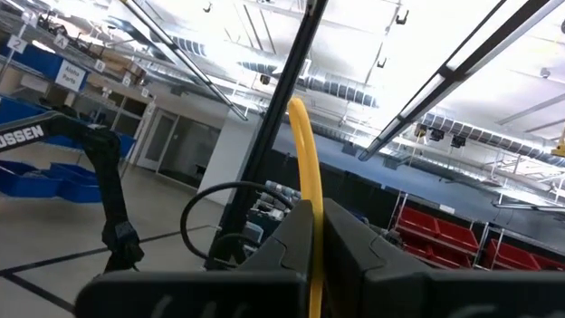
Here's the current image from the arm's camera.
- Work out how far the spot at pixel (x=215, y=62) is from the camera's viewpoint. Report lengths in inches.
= 179.0
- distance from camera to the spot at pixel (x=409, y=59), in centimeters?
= 314.7
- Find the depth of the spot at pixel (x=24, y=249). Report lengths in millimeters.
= 2234
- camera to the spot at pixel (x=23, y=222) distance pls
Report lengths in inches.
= 104.1
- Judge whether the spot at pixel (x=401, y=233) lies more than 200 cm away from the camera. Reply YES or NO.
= YES.
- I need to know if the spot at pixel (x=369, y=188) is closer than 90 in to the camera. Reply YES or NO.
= NO.
